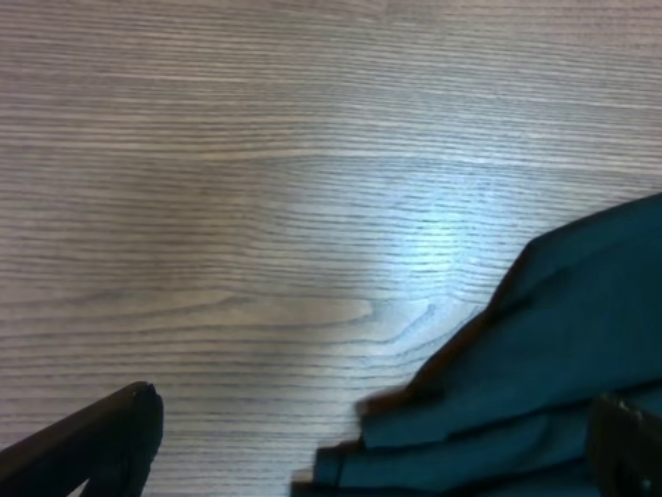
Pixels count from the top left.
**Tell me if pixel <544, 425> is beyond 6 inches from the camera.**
yes

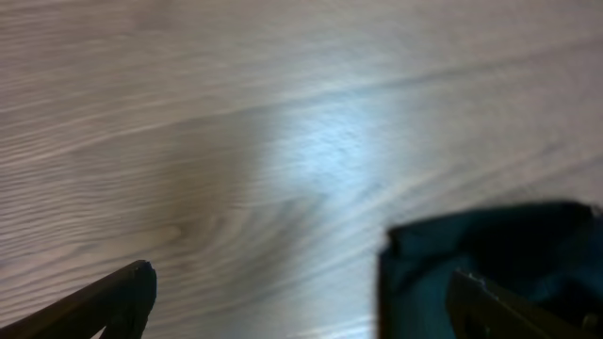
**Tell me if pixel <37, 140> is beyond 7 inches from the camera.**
yes

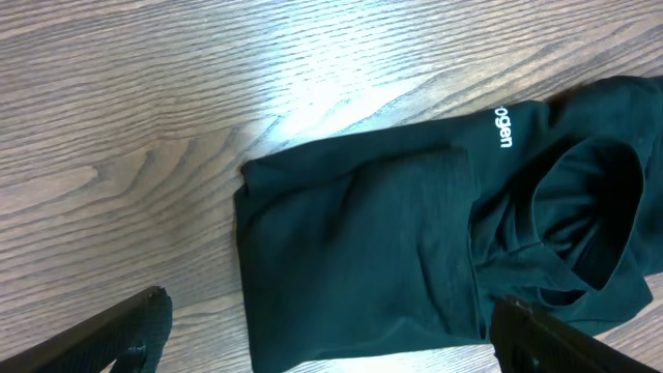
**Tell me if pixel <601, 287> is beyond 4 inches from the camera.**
yes

